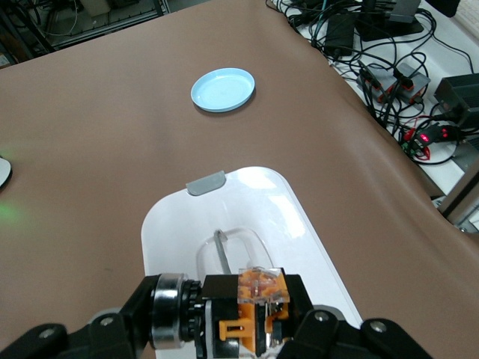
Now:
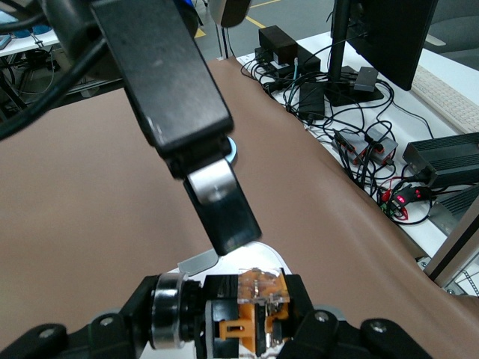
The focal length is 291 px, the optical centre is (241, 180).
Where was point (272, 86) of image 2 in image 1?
[298, 19]
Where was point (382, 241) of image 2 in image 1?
[398, 179]
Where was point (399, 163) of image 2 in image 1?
[429, 101]
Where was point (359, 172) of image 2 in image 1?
[383, 110]
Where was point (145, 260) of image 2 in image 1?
[160, 188]
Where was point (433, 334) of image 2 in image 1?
[437, 267]
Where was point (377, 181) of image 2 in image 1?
[401, 120]
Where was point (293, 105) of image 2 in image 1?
[318, 40]
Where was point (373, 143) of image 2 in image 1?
[401, 78]
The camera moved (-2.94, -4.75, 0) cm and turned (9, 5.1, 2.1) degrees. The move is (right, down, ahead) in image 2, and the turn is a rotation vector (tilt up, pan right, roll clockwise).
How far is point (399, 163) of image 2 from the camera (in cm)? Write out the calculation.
In image 1: (429, 101)
Lens distortion: small
Corrected for the turn = (429, 101) rotated by (-9, -5.1, -2.1) degrees = (387, 145)
Shift in y = 145 − 163 = -18 px
Pixels from centre = 145 − 180 = -35 px
Depth = (focal length × move down − pixels from centre × move ahead) / shift = (291 × (-4.75) − (-35) × 0) / (-18) = (-1382.25 − 0) / (-18) = -1382.25 / (-18) = 76.8 cm
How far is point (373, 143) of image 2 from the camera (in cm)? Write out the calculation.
In image 1: (401, 78)
Lens distortion: small
Corrected for the turn = (401, 78) rotated by (-9, -5.1, -2.1) degrees = (360, 125)
Shift in y = 125 − 143 = -18 px
Pixels from centre = 125 − 180 = -55 px
Depth = (focal length × move down − pixels from centre × move ahead) / shift = (291 × (-4.75) − (-55) × 0) / (-18) = (-1382.25 − 0) / (-18) = -1382.25 / (-18) = 76.8 cm
